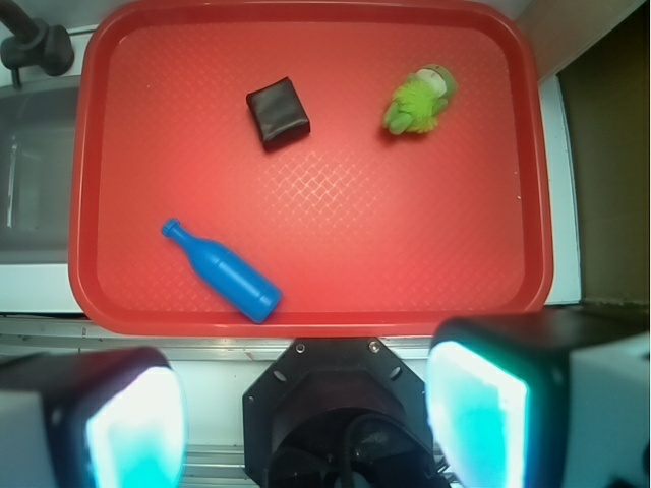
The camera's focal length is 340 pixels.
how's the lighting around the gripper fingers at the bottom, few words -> Overexposed cyan-white glow
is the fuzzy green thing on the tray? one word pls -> Yes
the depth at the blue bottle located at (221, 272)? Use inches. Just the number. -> 10.5
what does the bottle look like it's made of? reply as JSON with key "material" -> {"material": "plastic"}
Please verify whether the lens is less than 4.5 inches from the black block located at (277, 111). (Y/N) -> N
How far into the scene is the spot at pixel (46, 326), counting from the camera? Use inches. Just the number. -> 11.1
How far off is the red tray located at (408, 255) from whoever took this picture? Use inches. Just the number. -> 11.5
